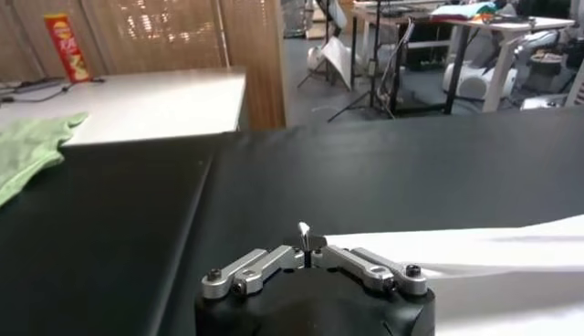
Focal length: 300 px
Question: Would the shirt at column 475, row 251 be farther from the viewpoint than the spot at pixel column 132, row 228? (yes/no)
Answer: no

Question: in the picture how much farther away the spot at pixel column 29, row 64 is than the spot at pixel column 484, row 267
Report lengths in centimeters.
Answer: 85.2 cm

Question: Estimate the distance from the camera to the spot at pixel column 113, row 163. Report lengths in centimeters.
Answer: 54.7 cm

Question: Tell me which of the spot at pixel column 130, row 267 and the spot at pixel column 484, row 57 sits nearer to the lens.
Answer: the spot at pixel column 130, row 267

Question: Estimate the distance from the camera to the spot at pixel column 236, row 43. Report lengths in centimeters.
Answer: 114.9 cm

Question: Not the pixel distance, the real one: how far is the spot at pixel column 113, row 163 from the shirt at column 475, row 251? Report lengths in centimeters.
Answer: 58.0 cm

